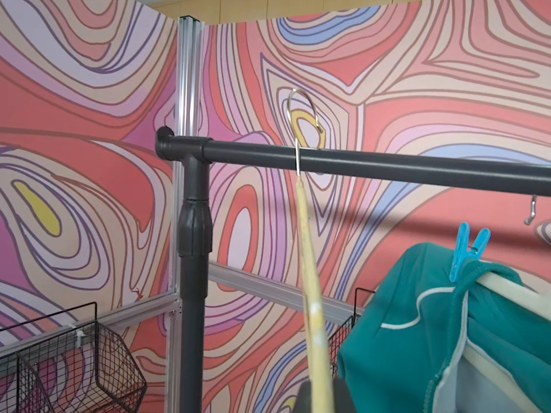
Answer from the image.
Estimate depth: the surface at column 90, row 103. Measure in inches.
24.4 in
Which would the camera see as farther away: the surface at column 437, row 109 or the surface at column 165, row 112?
the surface at column 165, row 112
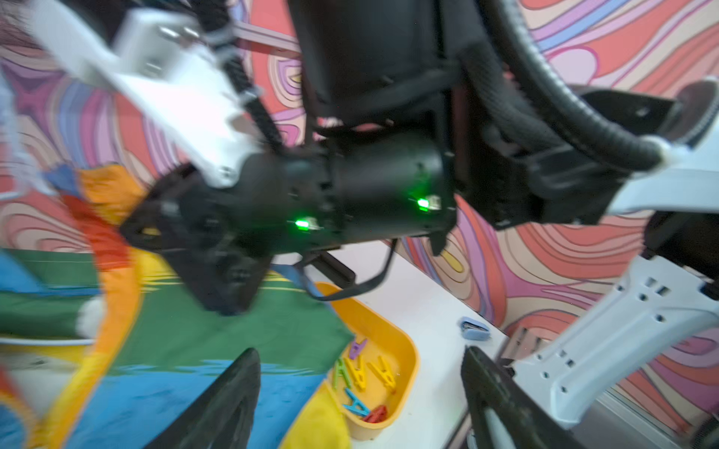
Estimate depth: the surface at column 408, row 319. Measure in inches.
22.0 in
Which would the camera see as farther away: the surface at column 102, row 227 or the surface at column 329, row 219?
the surface at column 102, row 227
